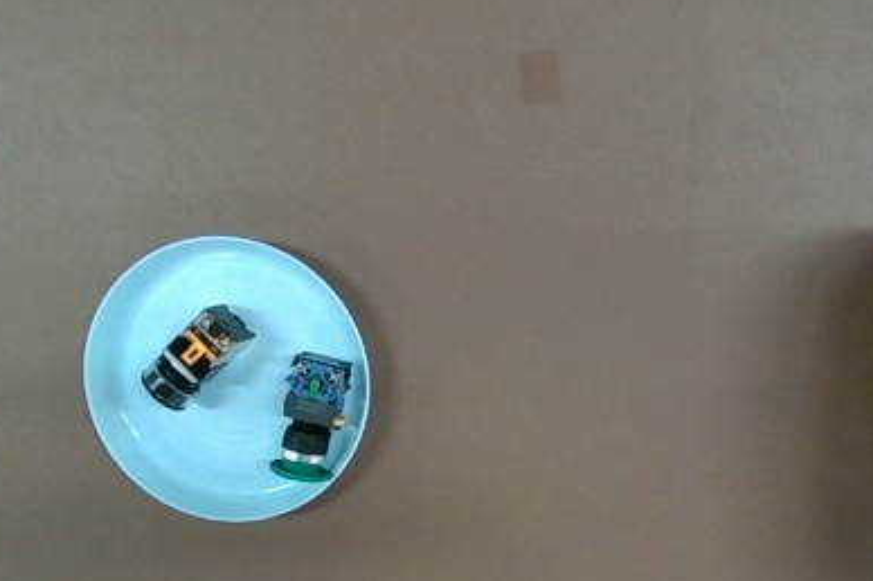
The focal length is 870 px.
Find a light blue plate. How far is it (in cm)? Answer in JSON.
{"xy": [199, 458], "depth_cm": 57.8}
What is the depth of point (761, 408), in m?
0.563
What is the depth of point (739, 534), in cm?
57.8
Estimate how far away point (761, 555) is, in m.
0.580
